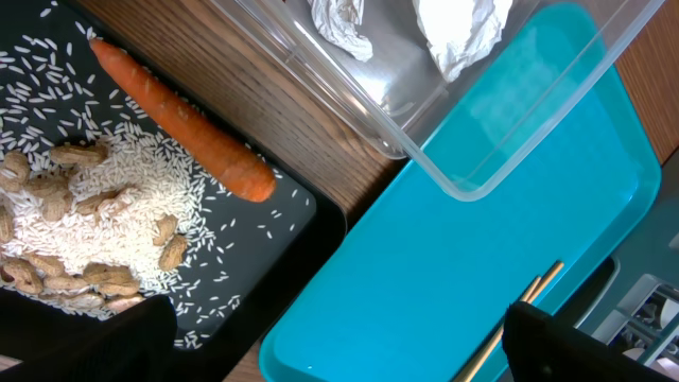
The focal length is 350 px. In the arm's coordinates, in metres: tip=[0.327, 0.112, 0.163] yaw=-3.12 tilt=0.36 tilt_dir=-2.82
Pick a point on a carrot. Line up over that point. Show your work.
Carrot: at (220, 153)
Spot straight below the gripper: (264, 172)
Error right in the picture ≈ -0.026 m
Error up in the picture ≈ 0.014 m
Picture right, in the arm's axes = (cos(yaw), sin(yaw)) = (cos(-3.12), sin(-3.12)) = (-1.000, -0.022)
Picture up, in the arm's axes = (-sin(yaw), cos(yaw)) = (0.022, -1.000)
Move = error right × picture right + error up × picture up = -0.026 × (-1.000, -0.022) + 0.014 × (0.022, -1.000) = (0.026, -0.013) m
New position = tip + move = (0.327, 0.112) + (0.026, -0.013) = (0.353, 0.099) m
Length of the move = √(0.026² + (-0.013)²) = 0.029 m
Lined up before the move (within 0.02 m)? 0.029 ≥ 0.02, so no
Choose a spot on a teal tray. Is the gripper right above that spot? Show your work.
Teal tray: at (393, 317)
Spot straight below the gripper: (264, 172)
Error right in the picture ≈ 0.118 m
Error up in the picture ≈ -0.170 m
Picture right, in the arm's axes = (cos(yaw), sin(yaw)) = (cos(-3.12), sin(-3.12)) = (-1.000, -0.022)
Picture up, in the arm's axes = (-sin(yaw), cos(yaw)) = (0.022, -1.000)
Move = error right × picture right + error up × picture up = 0.118 × (-1.000, -0.022) + (-0.170) × (0.022, -1.000) = (-0.122, 0.167) m
New position = tip + move = (0.327, 0.112) + (-0.122, 0.167) = (0.205, 0.279) m
Length of the move = √((-0.122)² + 0.167²) = 0.207 m
Lined up (within 0.02 m)? 0.207 ≥ 0.02, so no
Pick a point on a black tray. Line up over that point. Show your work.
Black tray: at (36, 327)
Spot straight below the gripper: (264, 172)
Error right in the picture ≈ -0.152 m
Error up in the picture ≈ -0.099 m
Picture right, in the arm's axes = (cos(yaw), sin(yaw)) = (cos(-3.12), sin(-3.12)) = (-1.000, -0.022)
Picture up, in the arm's axes = (-sin(yaw), cos(yaw)) = (0.022, -1.000)
Move = error right × picture right + error up × picture up = -0.152 × (-1.000, -0.022) + (-0.099) × (0.022, -1.000) = (0.150, 0.102) m
New position = tip + move = (0.327, 0.112) + (0.150, 0.102) = (0.477, 0.214) m
Length of the move = √(0.150² + 0.102²) = 0.181 m
Lined up before the move (within 0.02 m)? 0.181 ≥ 0.02, so no
